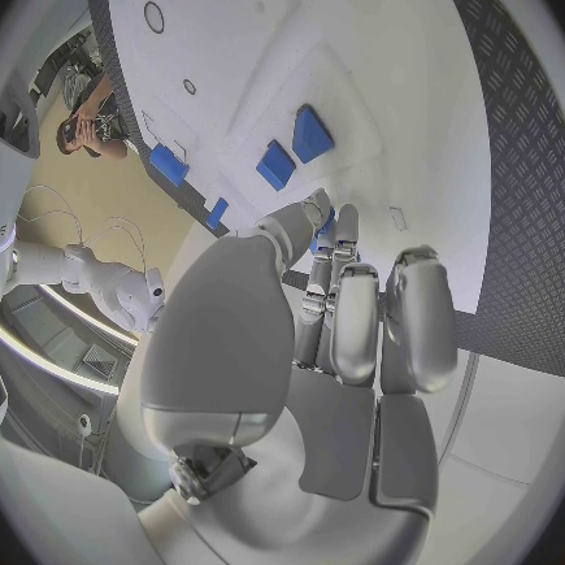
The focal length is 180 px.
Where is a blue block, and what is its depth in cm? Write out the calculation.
Position in the image: (311, 138)
Edge pixels: (296, 117), (319, 155)
Size in the image = sqrt((319 - 296)**2 + (155 - 117)**2) = 44 px
Real size ~ 2.0 cm
Distance = focal length * real size / size in the image = 180 * 2.0 / 44 = 8.2 cm
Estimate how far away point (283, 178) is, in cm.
11.2
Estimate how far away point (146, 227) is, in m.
1.98
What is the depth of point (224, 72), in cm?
7.9
